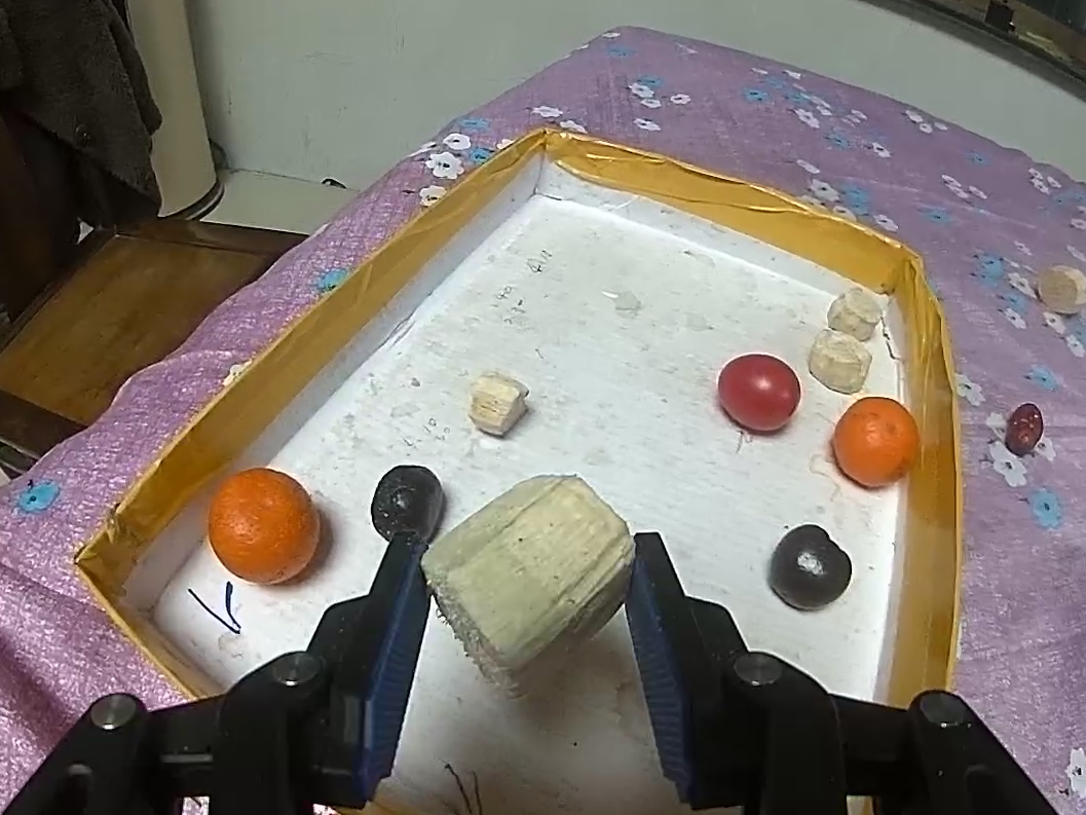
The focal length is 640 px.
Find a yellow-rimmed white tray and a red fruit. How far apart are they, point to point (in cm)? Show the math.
Yellow-rimmed white tray: at (933, 347), depth ≈ 23.2 cm
Red fruit: at (758, 392), depth ≈ 22.0 cm
Difference across the image ≈ 9.2 cm
Depth difference = 23.2 - 22.0 = 1.2 cm
Distance = sqrt(difference across the image^2 + depth difference^2) = sqrt(9.2^2 + 1.2^2) = 9.3 cm
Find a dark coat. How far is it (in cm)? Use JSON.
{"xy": [60, 29], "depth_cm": 55.6}
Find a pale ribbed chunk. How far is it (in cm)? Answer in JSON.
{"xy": [527, 595], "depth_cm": 9.4}
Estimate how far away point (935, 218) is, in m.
0.389
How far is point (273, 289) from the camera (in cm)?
25.4
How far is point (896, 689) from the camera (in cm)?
14.8
